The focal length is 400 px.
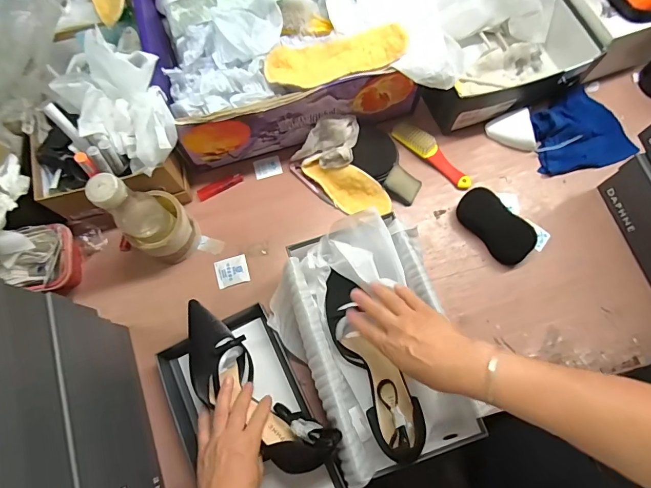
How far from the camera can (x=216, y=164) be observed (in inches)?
26.06

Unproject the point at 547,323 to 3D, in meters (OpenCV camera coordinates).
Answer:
(0.330, 0.119, 0.590)

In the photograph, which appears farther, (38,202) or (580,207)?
(580,207)

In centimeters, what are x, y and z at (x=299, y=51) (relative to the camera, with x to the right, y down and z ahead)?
(-3.8, -27.9, 57.5)

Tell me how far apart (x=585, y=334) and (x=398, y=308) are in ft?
1.05

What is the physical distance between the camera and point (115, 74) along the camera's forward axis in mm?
528

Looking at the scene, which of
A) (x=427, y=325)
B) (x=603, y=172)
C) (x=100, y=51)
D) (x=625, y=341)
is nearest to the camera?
(x=427, y=325)

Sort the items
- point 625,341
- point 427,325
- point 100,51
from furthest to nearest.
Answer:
point 625,341 > point 100,51 > point 427,325

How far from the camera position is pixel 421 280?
1.691 feet

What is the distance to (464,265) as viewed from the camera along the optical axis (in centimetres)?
61.7

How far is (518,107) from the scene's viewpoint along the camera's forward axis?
672 mm

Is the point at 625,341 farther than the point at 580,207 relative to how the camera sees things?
No

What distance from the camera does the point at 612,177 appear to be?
616 millimetres

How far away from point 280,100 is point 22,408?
445 millimetres

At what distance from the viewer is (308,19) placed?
1.942 ft

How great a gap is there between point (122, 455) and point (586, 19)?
904 mm

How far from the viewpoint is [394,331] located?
17.25 inches

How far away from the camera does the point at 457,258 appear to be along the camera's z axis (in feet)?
2.03

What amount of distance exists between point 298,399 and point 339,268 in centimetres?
19.4

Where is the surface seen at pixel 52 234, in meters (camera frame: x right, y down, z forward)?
(-0.403, -0.015, 0.584)

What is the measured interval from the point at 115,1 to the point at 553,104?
745 millimetres

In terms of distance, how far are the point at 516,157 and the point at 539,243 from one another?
0.16 meters

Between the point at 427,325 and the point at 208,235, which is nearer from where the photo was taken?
the point at 427,325
